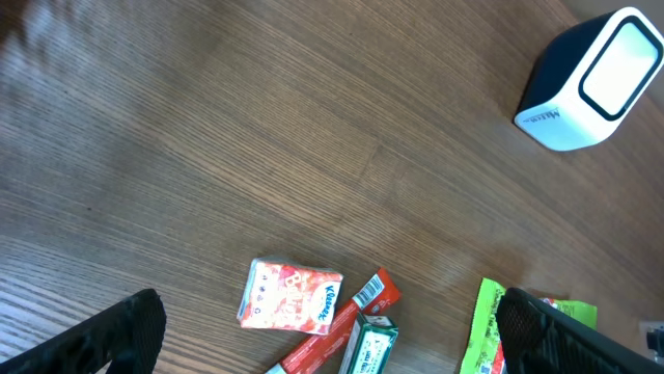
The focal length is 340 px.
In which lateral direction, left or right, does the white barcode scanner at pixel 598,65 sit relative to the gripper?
right
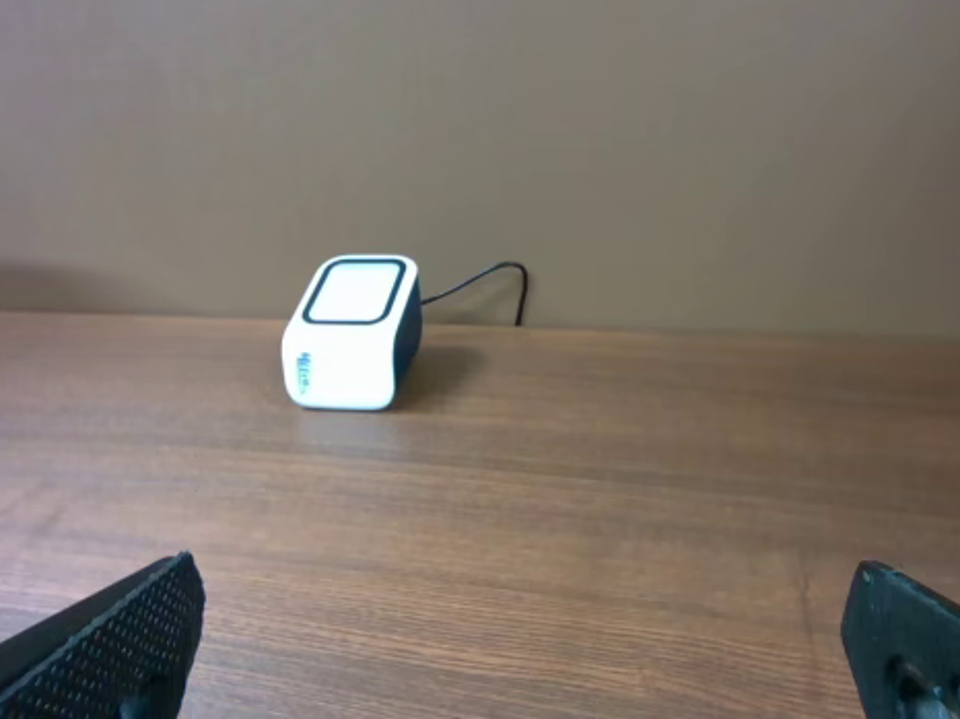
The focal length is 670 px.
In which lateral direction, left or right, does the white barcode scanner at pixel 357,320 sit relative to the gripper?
left
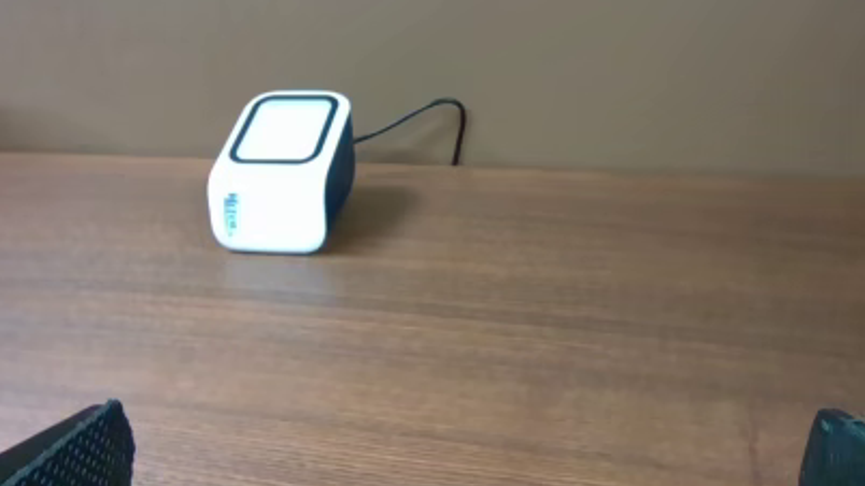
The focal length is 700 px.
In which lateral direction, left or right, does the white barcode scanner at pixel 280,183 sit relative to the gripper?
left
